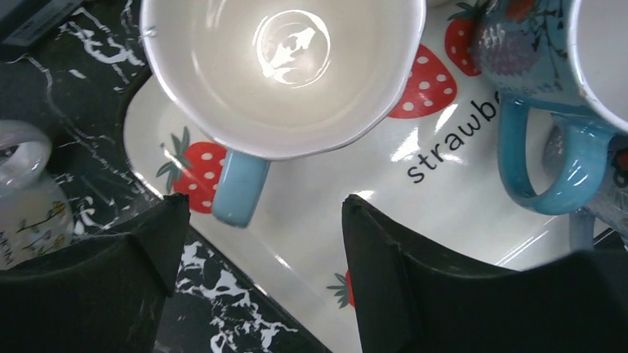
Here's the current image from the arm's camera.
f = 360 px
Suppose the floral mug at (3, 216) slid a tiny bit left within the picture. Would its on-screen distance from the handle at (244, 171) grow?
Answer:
yes
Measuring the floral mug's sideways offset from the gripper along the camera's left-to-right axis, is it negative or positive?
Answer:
negative
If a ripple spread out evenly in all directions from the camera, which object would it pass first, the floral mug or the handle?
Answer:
the handle
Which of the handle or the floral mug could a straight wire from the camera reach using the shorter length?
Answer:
the handle
